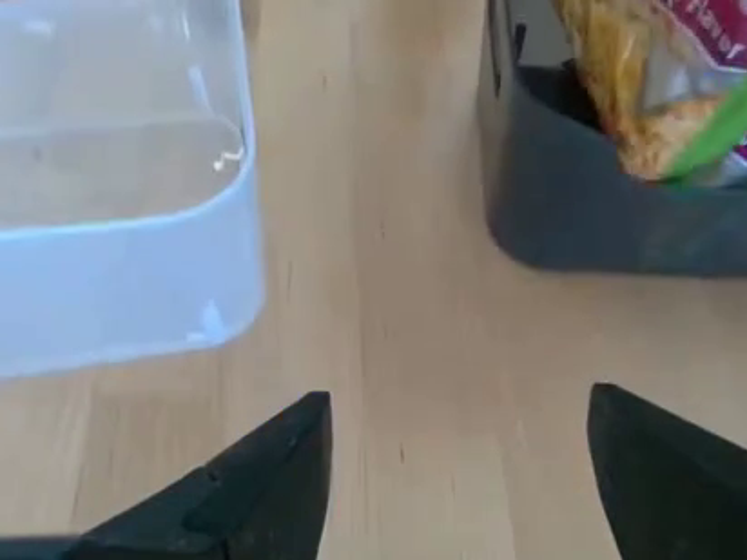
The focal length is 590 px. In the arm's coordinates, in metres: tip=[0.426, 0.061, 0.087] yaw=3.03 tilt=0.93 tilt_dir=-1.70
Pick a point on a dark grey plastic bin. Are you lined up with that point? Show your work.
Dark grey plastic bin: at (577, 218)
Spot straight below the gripper: (423, 538)
Error right in the picture ~ 0.054 m
Error up in the picture ~ 0.101 m
Picture right, in the arm's axes = (cos(yaw), sin(yaw)) = (cos(3.03), sin(3.03)) = (-0.994, 0.111)
Picture up, in the arm's axes = (-sin(yaw), cos(yaw)) = (-0.111, -0.994)
Move = error right * picture right + error up * picture up = 0.054 * (-0.994, 0.111) + 0.101 * (-0.111, -0.994) = (-0.065, -0.094) m
New position = tip + move = (0.426, 0.061) + (-0.065, -0.094) = (0.361, -0.033) m
Distance to move = sqrt((-0.065)**2 + (-0.094)**2) = 0.114 m
Lined up (within 0.02 m)? 0.114 >= 0.02, so no
